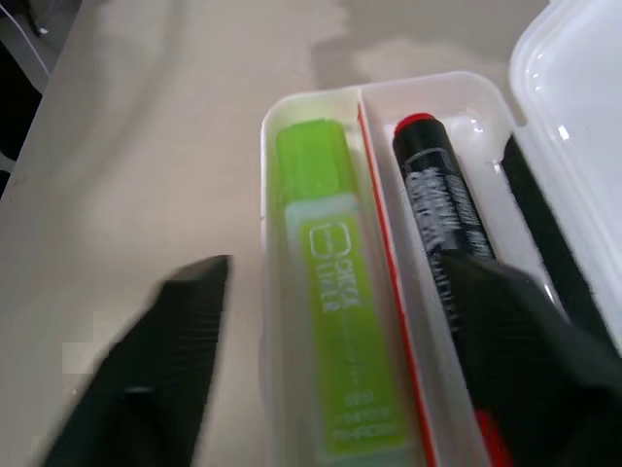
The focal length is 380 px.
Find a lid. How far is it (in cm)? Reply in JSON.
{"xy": [316, 169], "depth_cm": 14.0}
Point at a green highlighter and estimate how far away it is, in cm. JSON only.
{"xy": [360, 428], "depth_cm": 9.7}
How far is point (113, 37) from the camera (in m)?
0.237
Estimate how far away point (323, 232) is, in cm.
12.8
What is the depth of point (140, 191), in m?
0.168
